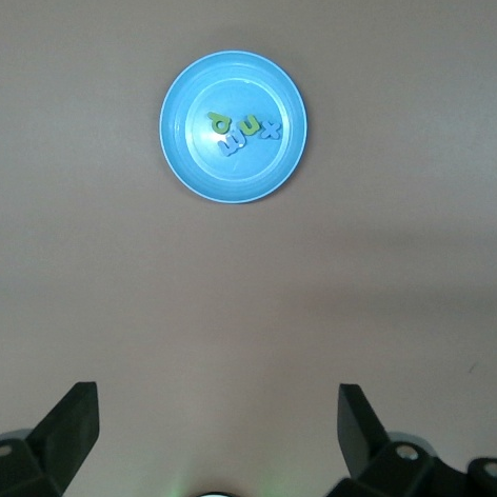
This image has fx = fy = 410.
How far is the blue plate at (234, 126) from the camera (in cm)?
54.4
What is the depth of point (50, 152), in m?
0.595
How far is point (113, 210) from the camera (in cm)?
60.4
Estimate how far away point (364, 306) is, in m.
0.607
